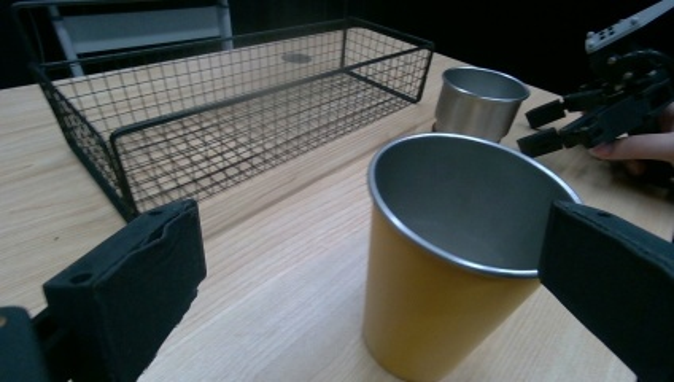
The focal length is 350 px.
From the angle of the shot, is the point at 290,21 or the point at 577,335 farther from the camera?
the point at 290,21

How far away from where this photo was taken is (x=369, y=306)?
0.570 feet

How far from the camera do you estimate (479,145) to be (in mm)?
171

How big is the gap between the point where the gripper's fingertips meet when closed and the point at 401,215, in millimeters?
77

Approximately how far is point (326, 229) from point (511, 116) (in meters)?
0.193

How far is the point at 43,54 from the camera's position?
1.603 metres

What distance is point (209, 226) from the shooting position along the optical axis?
0.260 meters

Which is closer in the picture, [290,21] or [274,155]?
[274,155]

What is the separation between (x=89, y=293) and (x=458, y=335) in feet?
0.425

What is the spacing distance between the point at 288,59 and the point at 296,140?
24.5 cm

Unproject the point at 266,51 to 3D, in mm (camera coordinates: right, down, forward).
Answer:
(-117, -231, 570)

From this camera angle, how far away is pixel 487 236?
0.180m

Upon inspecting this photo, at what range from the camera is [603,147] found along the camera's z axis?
342 millimetres

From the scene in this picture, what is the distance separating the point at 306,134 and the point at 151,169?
0.505ft

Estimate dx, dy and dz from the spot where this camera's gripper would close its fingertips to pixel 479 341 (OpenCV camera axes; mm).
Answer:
(52, 58, 36)

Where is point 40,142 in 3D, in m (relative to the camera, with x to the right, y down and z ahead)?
(-0.278, -0.046, 0.320)

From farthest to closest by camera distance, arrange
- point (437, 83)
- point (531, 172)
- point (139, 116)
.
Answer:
point (437, 83)
point (139, 116)
point (531, 172)

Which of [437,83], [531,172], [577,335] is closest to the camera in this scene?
[531,172]

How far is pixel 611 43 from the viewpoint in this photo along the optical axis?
31.4 cm

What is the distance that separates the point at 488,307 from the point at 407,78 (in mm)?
467

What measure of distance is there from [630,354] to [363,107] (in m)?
0.401

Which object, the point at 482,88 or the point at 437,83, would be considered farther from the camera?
the point at 437,83

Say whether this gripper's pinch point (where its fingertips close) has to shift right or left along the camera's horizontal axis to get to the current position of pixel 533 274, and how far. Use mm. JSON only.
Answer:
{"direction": "right", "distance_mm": 51}

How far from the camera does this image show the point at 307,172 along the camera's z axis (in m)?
0.323

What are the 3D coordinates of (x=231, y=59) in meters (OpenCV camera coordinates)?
(-0.165, -0.205, 0.536)

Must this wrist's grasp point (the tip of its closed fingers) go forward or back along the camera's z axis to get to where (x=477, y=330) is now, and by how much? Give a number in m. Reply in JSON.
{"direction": "forward", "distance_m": 0.022}

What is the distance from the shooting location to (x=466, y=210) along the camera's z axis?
7.25 inches
